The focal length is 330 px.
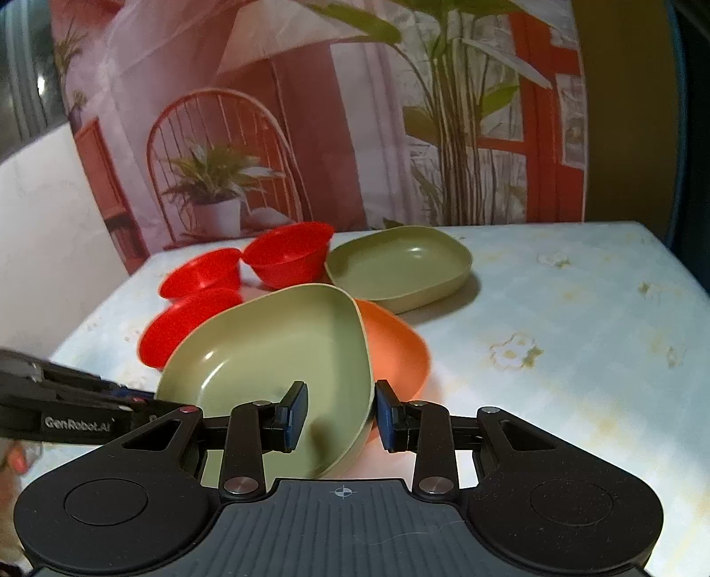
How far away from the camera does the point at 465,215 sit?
519 mm

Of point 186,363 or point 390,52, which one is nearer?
point 186,363

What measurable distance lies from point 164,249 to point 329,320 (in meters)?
0.806

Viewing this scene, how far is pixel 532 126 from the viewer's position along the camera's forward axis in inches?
15.08

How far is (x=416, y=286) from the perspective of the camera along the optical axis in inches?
13.54

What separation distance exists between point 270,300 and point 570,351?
0.786 feet

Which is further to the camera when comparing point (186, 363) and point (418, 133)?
point (418, 133)

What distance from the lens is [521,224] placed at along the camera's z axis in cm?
43.7

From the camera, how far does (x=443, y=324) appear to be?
0.292 meters

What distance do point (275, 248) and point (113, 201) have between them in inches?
27.86

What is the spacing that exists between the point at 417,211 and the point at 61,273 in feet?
3.837

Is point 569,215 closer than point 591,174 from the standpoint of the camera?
No

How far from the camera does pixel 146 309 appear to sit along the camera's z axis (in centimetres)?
45.1

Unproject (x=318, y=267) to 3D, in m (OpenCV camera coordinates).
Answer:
(-0.025, -0.049, 0.383)

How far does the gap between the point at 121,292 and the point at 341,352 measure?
22.00 inches

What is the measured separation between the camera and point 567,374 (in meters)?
0.209

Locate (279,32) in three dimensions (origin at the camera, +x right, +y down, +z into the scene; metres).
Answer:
(-0.102, -0.465, 0.402)

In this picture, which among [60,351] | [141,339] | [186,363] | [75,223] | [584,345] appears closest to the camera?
[186,363]

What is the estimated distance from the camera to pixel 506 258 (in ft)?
1.183

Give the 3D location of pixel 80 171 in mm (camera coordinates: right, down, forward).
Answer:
(-905, -481, 811)

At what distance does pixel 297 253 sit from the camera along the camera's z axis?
44.3 centimetres

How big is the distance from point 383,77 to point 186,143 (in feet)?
1.431

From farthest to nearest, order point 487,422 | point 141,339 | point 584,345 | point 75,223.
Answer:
point 75,223 → point 141,339 → point 584,345 → point 487,422
